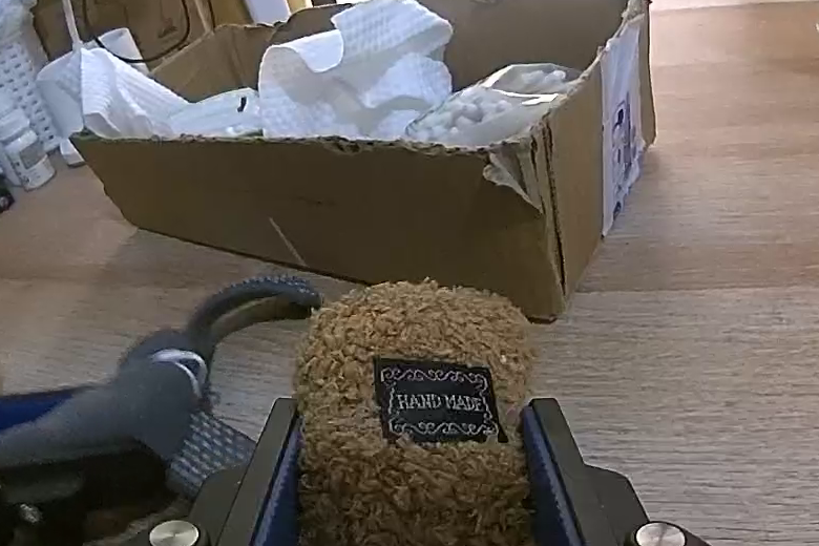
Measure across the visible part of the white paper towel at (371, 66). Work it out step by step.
Physical size ≈ 7.6 cm
Endpoints: (260, 66), (445, 66)
Apparent size = 445 − 260 = 185 px
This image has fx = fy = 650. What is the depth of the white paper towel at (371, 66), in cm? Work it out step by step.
Depth = focal length × physical size ÷ apparent size = 650 × 7.6 ÷ 185 = 26.7 cm
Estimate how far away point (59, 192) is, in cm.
43.3
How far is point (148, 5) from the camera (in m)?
0.534
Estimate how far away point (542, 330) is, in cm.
19.8
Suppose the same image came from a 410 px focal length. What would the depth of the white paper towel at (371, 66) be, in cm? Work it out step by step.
Depth = focal length × physical size ÷ apparent size = 410 × 7.6 ÷ 185 = 16.8 cm
